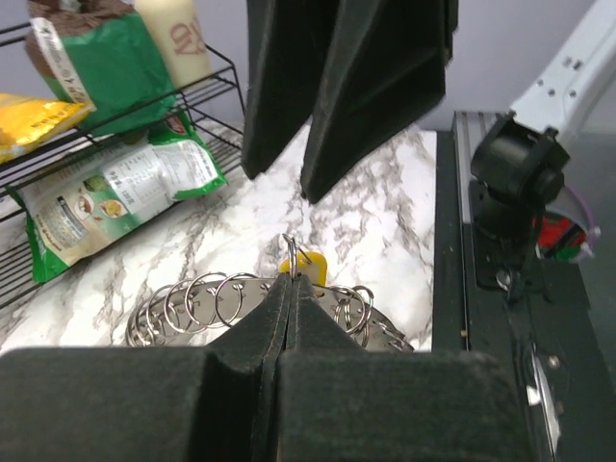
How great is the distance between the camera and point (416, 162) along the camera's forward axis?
2.016 ft

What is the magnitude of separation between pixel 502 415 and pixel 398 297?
41.5 cm

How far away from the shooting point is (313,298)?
0.375 feet

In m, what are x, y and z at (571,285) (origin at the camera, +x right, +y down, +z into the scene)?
(0.294, 0.056, 0.420)

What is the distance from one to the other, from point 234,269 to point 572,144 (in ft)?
1.313

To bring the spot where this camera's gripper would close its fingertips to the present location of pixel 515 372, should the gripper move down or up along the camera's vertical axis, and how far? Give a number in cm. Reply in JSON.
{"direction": "down", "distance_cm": 11.4}

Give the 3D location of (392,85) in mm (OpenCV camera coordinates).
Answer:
(34, -62, 155)

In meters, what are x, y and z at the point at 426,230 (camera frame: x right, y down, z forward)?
(0.156, -0.007, 0.504)

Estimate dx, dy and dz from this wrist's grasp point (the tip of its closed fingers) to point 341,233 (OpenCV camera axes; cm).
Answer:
(4.8, -2.2, 36.4)

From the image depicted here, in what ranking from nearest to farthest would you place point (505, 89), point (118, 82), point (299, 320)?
point (299, 320)
point (118, 82)
point (505, 89)

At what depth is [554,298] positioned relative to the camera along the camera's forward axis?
0.410 m

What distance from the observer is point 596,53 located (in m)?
0.343

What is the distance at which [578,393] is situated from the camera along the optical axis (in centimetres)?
33.9

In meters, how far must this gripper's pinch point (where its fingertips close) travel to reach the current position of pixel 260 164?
0.058

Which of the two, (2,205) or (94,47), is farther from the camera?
(2,205)

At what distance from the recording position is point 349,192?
574mm

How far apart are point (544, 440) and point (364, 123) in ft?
1.070

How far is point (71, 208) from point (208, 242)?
17.0cm

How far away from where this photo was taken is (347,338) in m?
0.085

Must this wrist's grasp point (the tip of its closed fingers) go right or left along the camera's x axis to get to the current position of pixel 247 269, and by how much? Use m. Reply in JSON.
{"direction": "left", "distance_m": 0.074}

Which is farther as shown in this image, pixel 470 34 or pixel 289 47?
pixel 470 34

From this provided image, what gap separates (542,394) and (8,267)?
2.167ft

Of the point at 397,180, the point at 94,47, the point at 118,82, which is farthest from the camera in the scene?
the point at 397,180

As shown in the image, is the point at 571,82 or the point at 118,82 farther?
the point at 118,82

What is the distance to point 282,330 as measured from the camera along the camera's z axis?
9.0 cm

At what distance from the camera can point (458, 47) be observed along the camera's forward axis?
618 millimetres

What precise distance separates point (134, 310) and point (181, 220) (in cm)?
15.9
